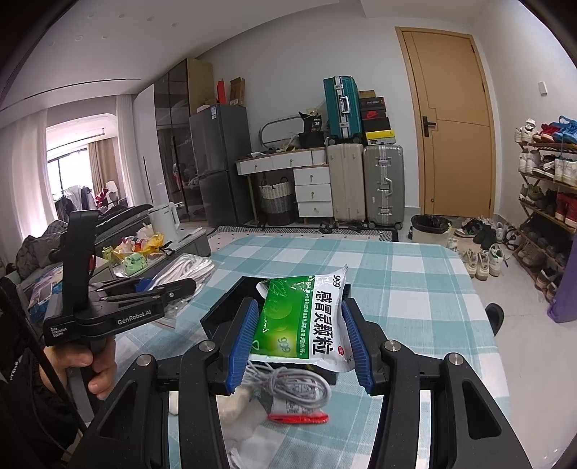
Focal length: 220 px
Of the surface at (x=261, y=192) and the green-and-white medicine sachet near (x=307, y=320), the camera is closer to the green-and-white medicine sachet near (x=307, y=320).
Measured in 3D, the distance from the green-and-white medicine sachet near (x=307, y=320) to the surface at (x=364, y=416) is 18 centimetres.
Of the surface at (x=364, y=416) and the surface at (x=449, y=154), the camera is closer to the surface at (x=364, y=416).
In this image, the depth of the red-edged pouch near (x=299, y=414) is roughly 18 centimetres.
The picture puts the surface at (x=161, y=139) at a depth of 241 centimetres.
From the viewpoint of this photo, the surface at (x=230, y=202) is 236 centimetres away.
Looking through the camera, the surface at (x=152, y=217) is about 103 centimetres away.
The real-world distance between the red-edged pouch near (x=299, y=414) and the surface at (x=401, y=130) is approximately 237 centimetres.
